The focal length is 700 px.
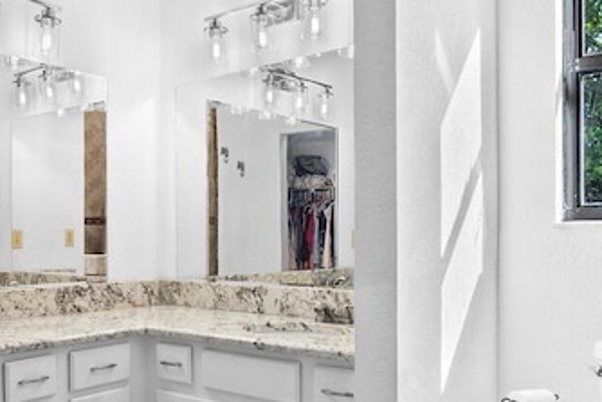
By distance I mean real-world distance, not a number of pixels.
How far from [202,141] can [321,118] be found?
666 millimetres

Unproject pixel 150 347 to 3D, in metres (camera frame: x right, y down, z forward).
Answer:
(-0.60, 0.58, 2.69)

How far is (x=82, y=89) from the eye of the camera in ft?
10.3

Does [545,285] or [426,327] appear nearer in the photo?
[426,327]

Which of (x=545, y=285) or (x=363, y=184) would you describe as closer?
(x=363, y=184)

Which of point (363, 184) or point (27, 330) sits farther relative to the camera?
point (27, 330)

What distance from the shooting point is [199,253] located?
3285 mm

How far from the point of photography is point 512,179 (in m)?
2.39

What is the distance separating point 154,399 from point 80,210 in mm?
969

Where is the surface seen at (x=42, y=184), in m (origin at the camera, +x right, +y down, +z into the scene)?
(-1.14, -0.07, 2.97)

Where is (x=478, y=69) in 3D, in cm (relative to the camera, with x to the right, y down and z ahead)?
(55, -41, 230)

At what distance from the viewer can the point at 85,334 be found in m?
2.45

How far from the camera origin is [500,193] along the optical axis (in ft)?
7.94

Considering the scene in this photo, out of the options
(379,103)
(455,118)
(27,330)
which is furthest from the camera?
(27,330)

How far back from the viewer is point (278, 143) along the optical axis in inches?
119

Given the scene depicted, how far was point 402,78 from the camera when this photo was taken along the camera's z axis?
5.90ft

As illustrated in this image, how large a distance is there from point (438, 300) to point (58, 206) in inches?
72.2

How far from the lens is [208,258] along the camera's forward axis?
128 inches

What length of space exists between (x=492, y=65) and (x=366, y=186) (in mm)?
863

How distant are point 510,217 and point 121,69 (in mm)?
1947

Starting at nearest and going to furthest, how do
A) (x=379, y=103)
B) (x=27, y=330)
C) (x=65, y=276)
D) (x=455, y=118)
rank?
(x=379, y=103), (x=455, y=118), (x=27, y=330), (x=65, y=276)

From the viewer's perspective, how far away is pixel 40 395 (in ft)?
7.53

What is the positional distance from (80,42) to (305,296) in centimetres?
155
